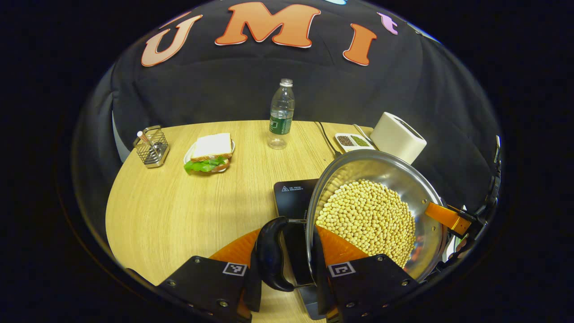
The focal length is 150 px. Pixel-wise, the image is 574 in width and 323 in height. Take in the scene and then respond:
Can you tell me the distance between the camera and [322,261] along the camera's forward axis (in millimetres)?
72

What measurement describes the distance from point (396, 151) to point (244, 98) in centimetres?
60.9

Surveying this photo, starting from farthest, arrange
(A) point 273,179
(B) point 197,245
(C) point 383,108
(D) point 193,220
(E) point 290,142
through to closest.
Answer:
1. (C) point 383,108
2. (E) point 290,142
3. (A) point 273,179
4. (D) point 193,220
5. (B) point 197,245

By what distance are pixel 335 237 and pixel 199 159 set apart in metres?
0.32

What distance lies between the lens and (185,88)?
1.212 ft

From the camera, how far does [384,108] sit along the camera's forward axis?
55.9 centimetres

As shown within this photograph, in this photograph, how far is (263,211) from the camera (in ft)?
0.85

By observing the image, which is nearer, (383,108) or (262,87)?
(262,87)

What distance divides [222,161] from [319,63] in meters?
0.49

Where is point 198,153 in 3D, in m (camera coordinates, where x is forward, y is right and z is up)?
(0.294, -0.213, 0.030)

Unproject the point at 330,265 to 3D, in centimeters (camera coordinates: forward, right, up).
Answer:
(6.4, 2.6, -7.0)

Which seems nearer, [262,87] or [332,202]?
[332,202]

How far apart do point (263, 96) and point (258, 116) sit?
9.8 cm

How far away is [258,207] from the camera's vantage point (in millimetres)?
264

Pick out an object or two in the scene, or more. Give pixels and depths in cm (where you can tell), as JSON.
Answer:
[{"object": "white toaster", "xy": [397, 137], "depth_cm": 41.1}, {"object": "wire holder", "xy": [152, 146]}, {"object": "water bottle", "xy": [281, 114]}, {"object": "pot", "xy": [421, 197]}, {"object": "table", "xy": [188, 211], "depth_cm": 22.6}, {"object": "plate", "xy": [234, 146]}]

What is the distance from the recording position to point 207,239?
0.641 feet

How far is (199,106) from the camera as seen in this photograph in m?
0.45

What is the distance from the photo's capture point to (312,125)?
551 millimetres
